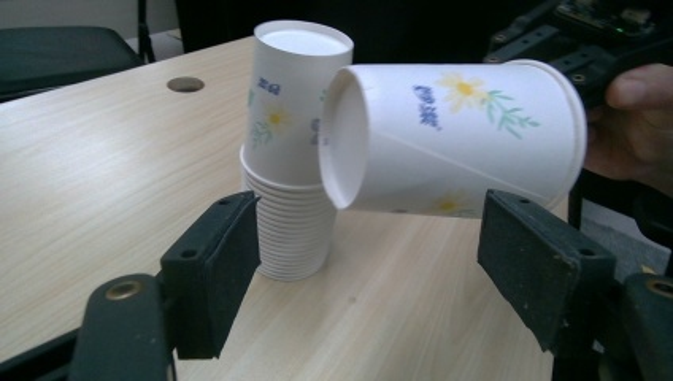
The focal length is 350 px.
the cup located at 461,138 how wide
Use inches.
2.3 in
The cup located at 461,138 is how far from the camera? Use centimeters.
11.9 cm
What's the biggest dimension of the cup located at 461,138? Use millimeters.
105 mm
